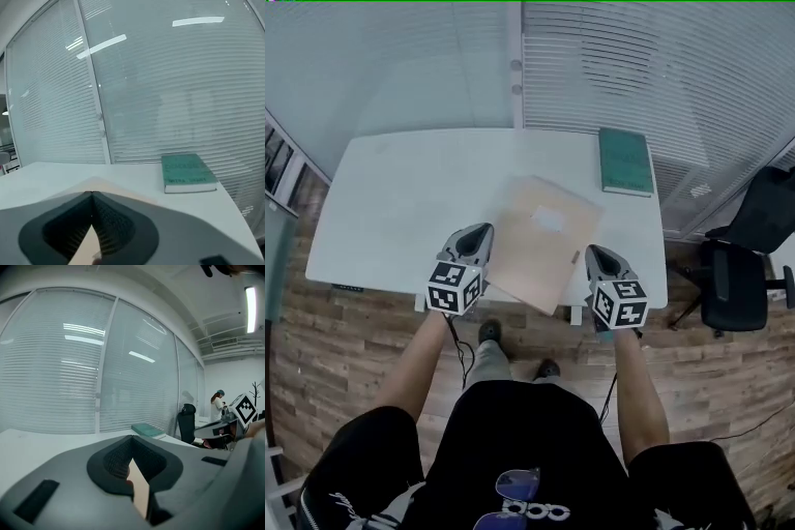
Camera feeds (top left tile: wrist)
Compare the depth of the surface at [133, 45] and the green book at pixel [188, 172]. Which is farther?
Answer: The surface at [133, 45]
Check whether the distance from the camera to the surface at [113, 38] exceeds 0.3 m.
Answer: Yes
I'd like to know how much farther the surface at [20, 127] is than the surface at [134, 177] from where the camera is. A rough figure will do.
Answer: 0.29 m
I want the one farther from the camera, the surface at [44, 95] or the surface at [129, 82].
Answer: The surface at [44, 95]
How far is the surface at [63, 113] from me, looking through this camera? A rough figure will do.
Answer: 0.67 m
